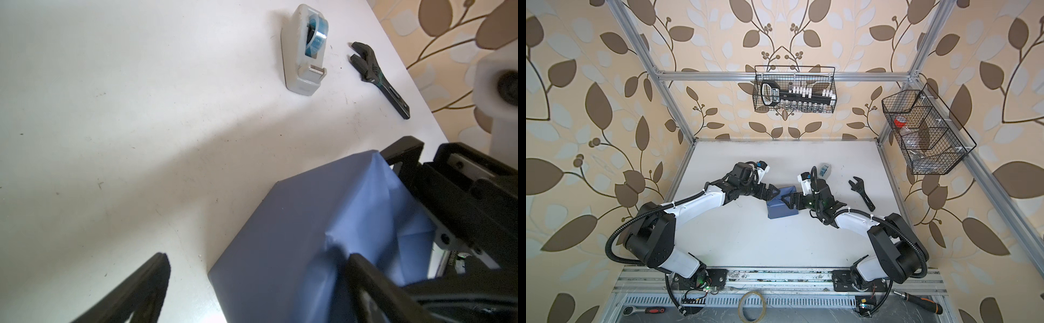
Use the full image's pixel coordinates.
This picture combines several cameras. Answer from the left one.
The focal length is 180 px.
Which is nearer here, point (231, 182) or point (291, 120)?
point (231, 182)

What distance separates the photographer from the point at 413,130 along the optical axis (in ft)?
1.361

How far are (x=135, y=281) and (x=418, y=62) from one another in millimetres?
725

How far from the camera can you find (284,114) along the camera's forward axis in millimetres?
271

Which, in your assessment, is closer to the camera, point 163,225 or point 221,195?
point 163,225

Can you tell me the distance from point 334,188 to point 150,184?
17.0cm

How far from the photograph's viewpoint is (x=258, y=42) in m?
0.286

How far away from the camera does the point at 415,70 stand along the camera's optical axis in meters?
0.514

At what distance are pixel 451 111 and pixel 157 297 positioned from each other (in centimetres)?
73.5

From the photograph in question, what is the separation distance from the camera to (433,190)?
159 mm

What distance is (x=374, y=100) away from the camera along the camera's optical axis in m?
0.378

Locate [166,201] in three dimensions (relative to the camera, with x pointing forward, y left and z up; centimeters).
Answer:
(18.2, 9.3, -3.8)

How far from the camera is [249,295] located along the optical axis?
11.1 centimetres

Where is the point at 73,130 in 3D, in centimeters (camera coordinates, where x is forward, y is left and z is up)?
(16.6, 17.1, 2.7)

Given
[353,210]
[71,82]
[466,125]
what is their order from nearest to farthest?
[353,210]
[71,82]
[466,125]

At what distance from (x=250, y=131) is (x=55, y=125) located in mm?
190

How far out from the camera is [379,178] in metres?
0.118

